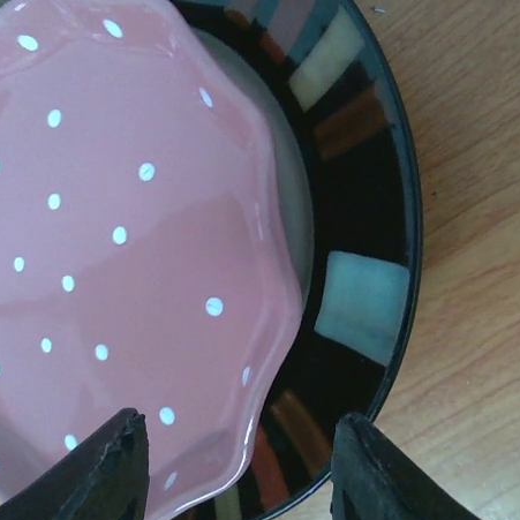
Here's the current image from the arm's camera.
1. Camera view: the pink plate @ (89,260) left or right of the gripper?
left
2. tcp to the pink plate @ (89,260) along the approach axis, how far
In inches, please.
3
